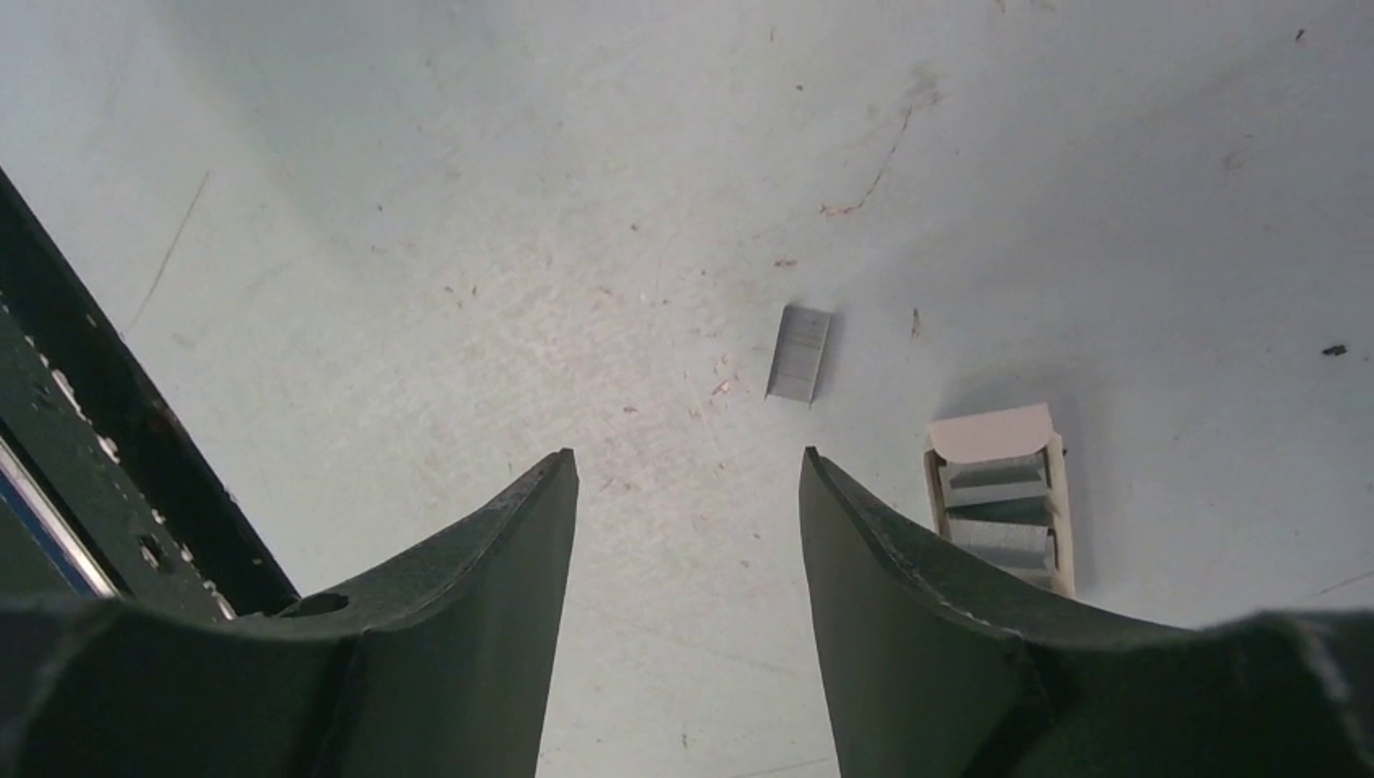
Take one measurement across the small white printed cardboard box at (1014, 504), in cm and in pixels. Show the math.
Real span ≈ 3.4 cm
Edge pixels: (933, 512), (1068, 499)
Apparent span = √((1068 - 933)² + (512 - 499)²) = 136 px
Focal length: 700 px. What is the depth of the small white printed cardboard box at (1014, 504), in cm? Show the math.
Distance from the camera = focal length · real span / apparent span = 700 · 3.4 / 136 = 17.5 cm
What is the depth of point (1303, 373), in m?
0.166
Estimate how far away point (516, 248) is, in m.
0.201
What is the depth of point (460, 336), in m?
0.214
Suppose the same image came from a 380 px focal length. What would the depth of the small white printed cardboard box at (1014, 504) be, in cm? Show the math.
Distance from the camera = focal length · real span / apparent span = 380 · 3.4 / 136 = 9.5 cm
